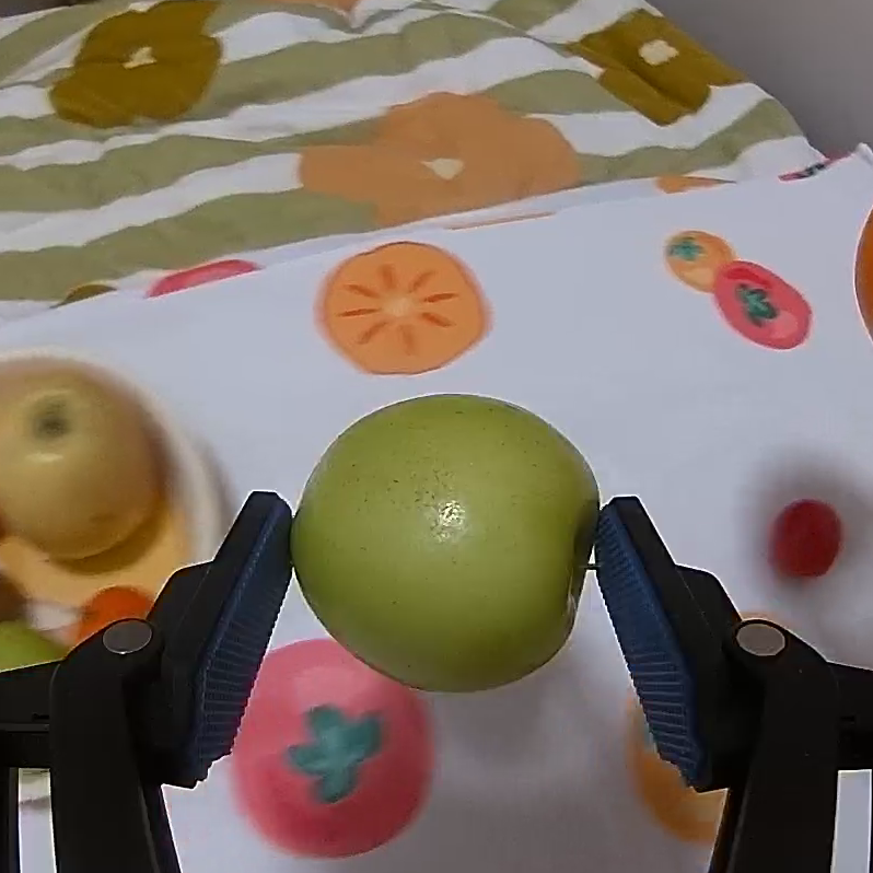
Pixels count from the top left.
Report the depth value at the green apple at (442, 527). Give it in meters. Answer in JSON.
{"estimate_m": 0.100}

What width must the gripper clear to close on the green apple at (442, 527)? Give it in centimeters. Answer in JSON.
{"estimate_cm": 5.0}

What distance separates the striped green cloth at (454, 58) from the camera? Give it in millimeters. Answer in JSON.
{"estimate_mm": 767}

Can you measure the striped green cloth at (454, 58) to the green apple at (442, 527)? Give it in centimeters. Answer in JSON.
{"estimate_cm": 76.0}

